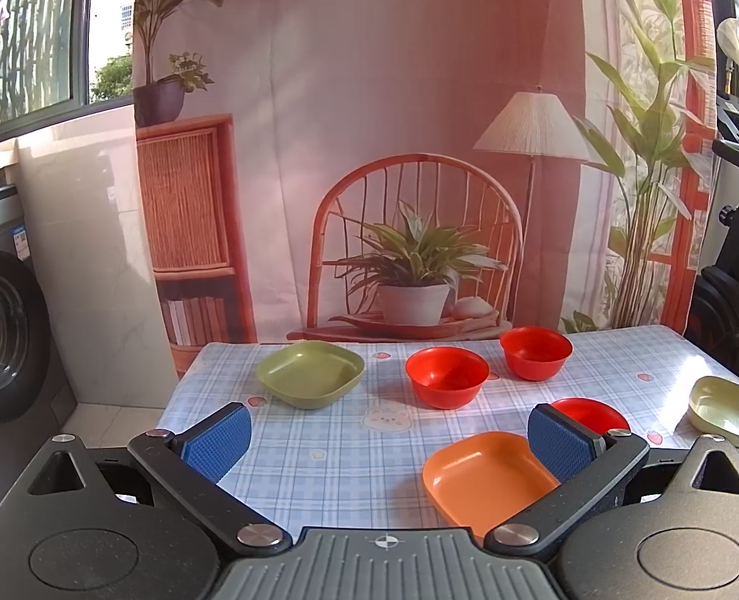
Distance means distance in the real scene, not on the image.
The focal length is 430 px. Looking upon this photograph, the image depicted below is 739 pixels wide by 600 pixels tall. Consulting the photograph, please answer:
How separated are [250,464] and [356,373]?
0.223 metres

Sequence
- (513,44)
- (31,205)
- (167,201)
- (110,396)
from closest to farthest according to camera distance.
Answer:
1. (513,44)
2. (167,201)
3. (31,205)
4. (110,396)

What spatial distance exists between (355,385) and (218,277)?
375 mm

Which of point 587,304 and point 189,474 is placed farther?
point 587,304

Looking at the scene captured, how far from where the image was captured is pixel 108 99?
1.032 meters

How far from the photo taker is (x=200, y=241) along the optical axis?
2.579ft

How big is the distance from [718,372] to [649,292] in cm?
30.9

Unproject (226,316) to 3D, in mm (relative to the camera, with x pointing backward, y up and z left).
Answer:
(-848, -32, 289)

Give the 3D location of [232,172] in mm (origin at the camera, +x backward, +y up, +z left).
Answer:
(-739, 231, 249)

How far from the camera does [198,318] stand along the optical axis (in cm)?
84.7

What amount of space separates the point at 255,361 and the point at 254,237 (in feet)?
0.769

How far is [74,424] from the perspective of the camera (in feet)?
4.121

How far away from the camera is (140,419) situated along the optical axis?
1315mm

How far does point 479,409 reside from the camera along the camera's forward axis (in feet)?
1.906

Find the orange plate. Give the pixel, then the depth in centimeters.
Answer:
(486, 478), 45.5 centimeters

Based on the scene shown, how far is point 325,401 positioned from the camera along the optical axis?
584 mm

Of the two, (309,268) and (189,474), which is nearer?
(189,474)

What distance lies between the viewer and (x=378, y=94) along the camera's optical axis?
27.51 inches
